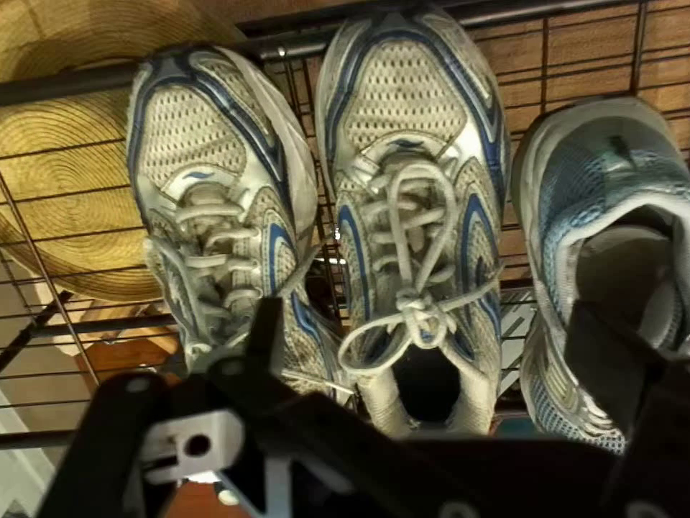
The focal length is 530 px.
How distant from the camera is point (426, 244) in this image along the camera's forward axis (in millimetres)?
266

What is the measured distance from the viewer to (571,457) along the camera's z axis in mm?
92

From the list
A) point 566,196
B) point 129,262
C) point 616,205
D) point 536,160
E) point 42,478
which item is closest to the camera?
point 616,205

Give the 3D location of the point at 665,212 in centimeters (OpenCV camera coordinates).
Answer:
(14.6, -2.1, 24.8)

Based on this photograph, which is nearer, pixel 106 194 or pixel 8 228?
pixel 106 194

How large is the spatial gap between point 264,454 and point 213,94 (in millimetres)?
212

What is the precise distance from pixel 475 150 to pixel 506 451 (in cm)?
20.4

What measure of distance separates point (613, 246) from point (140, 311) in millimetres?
641

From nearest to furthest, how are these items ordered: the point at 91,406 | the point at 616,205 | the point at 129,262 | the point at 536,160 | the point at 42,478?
the point at 91,406, the point at 616,205, the point at 536,160, the point at 129,262, the point at 42,478

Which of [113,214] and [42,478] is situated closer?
[113,214]

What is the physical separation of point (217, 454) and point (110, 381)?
0.028m

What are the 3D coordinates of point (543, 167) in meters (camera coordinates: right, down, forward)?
(0.103, -0.047, 0.279)

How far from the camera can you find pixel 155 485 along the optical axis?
0.105 meters

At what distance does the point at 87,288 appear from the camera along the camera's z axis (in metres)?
0.524

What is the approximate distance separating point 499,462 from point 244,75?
23.9cm

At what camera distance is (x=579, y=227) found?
23.6 centimetres

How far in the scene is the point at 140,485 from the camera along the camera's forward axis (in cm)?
8.6

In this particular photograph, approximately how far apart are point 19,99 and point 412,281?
26.0 centimetres

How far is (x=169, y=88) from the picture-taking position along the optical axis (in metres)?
0.263

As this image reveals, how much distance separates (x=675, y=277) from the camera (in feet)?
0.859

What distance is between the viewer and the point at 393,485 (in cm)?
7.4

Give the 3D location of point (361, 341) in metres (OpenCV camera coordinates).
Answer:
(0.008, 0.044, 0.279)
